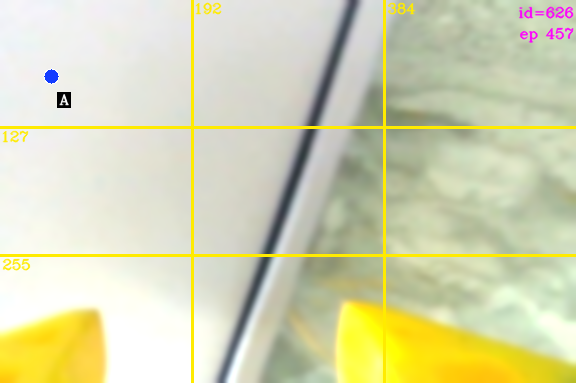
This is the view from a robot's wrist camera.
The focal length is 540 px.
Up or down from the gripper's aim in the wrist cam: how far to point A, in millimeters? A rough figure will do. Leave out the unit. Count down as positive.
-22
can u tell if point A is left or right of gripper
left
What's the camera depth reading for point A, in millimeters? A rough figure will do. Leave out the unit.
150
